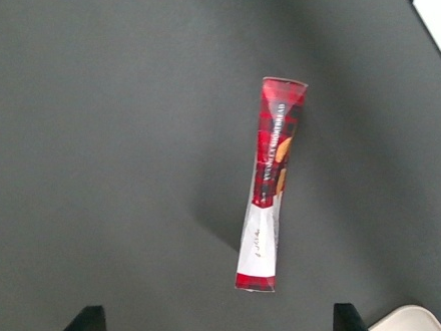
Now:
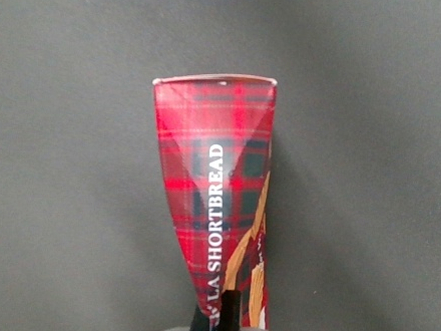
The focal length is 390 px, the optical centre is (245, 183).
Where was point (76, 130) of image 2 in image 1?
[195, 93]
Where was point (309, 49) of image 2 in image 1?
[321, 61]
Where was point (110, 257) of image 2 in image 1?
[207, 161]
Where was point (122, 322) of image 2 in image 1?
[209, 196]
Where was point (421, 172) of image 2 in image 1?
[373, 131]
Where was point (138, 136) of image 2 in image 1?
[228, 99]
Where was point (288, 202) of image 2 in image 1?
[302, 140]
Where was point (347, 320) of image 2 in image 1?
[326, 205]
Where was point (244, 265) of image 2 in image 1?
[288, 153]
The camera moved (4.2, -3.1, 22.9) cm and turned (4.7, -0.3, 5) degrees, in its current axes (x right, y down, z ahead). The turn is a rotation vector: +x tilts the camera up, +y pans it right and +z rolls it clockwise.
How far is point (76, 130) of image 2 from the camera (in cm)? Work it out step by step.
Same point in image 1: (195, 93)
Lens distortion: small
With the camera's turn undone = (195, 93) rotated by (-4.7, 0.3, -5) degrees = (192, 131)
Shift in x = 192 - 76 = 116 px
Pixels from centre = 192 - 245 = -53 px
Depth = (focal length · move right - pixels from centre · move ahead) / shift = (390 · 4.2 - (-53) · 22.9) / 116 = (1638 - (-1213.7)) / 116 = 2851.7 / 116 = 24.6 cm
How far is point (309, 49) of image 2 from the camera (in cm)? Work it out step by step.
Same point in image 1: (321, 61)
Lens distortion: small
With the camera's turn undone = (321, 61) rotated by (-4.7, 0.3, -5) degrees = (312, 89)
Shift in y = 89 - 49 = 40 px
Pixels from centre = 89 - 183 = -94 px
Depth = (focal length · move down - pixels from centre · move ahead) / shift = (390 · (-3.1) - (-94) · 22.9) / 40 = (-1209 - (-2152.6)) / 40 = 943.6 / 40 = 23.6 cm
